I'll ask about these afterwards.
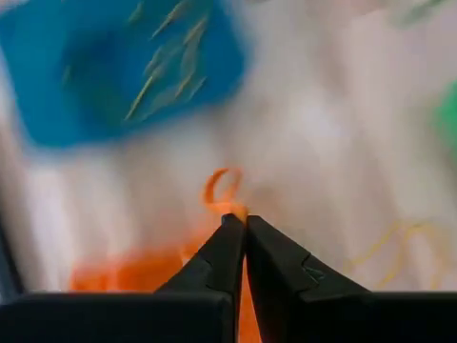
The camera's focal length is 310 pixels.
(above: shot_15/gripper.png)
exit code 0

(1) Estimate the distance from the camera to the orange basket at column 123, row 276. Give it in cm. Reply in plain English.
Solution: Measured from the camera, the orange basket at column 123, row 276 is 28.8 centimetres away.
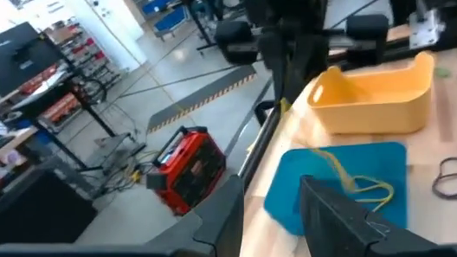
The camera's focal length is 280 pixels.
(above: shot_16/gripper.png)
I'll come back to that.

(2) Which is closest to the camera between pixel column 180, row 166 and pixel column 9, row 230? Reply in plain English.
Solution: Comparing how far pixel column 180, row 166 and pixel column 9, row 230 are from the camera, the nearer is pixel column 180, row 166.
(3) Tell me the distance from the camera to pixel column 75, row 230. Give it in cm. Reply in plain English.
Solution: From the viewpoint of this photo, pixel column 75, row 230 is 236.7 centimetres away.
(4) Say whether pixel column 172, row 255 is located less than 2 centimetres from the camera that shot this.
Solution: no
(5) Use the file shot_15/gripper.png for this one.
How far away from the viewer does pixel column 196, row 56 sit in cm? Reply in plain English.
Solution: The estimated depth of pixel column 196, row 56 from the camera is 27.8 centimetres.
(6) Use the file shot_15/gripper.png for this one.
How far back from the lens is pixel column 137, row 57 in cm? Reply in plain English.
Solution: From the lens, pixel column 137, row 57 is about 28.4 centimetres away.
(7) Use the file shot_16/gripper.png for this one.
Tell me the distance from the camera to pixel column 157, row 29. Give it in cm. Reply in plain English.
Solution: Pixel column 157, row 29 lies at roughly 607.0 centimetres from the camera.
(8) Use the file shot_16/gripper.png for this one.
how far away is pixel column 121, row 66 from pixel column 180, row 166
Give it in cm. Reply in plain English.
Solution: The distance from pixel column 180, row 166 to pixel column 121, row 66 is 484.2 centimetres.
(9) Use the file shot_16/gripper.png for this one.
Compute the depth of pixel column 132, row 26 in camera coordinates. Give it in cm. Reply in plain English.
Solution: Pixel column 132, row 26 sits 557.9 centimetres from the camera.
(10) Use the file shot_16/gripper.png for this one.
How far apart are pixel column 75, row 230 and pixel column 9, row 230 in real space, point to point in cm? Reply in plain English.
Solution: Measured in 3D, the distance from pixel column 75, row 230 to pixel column 9, row 230 is 45.2 centimetres.
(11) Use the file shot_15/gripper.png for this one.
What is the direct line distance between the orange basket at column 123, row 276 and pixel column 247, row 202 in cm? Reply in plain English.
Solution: The vector from the orange basket at column 123, row 276 to pixel column 247, row 202 has a length of 13.8 centimetres.
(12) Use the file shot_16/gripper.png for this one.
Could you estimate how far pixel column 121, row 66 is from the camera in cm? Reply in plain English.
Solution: In camera coordinates, pixel column 121, row 66 has a depth of 593.5 centimetres.
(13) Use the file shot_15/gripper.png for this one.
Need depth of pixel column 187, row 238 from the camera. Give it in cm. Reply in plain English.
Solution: The depth of pixel column 187, row 238 is 28.4 centimetres.
